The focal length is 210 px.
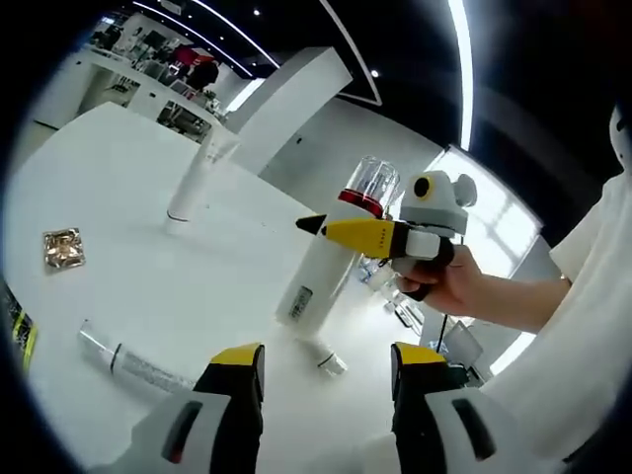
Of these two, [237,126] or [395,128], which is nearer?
[237,126]

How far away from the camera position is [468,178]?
0.187 metres

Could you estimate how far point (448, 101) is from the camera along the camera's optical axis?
5.616 ft

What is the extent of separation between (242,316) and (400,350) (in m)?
0.243

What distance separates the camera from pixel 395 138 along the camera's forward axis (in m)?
2.620

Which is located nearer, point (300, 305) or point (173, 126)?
point (300, 305)

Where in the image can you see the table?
(118, 178)

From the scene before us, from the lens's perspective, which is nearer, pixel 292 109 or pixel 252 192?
pixel 252 192

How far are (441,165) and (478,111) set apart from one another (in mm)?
988

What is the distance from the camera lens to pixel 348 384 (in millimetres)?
311

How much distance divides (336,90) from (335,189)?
59.35 inches

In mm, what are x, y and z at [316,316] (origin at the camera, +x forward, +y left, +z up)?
(149, 6, -49)

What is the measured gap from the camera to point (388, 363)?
0.480m

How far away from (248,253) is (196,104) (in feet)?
10.107

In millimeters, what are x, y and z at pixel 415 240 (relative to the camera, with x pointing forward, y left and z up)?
(151, -70, 8)

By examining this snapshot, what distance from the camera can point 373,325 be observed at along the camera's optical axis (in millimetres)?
634

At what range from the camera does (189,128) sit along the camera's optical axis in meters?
2.224

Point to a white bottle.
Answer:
(321, 272)

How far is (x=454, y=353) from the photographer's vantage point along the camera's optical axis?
1.432 metres
